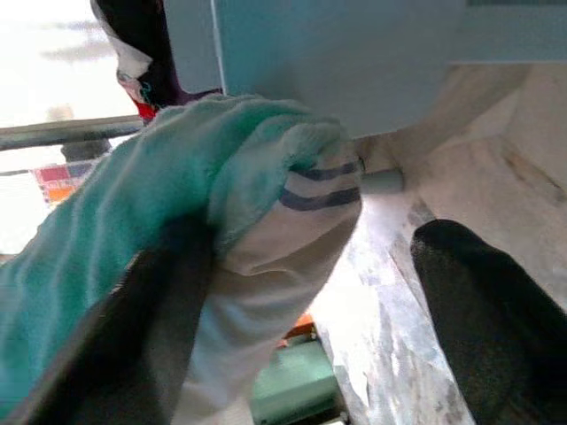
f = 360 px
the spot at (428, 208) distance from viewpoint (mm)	1023
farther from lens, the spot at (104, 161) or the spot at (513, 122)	spot at (513, 122)
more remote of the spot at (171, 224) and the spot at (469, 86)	spot at (469, 86)
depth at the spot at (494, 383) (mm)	66
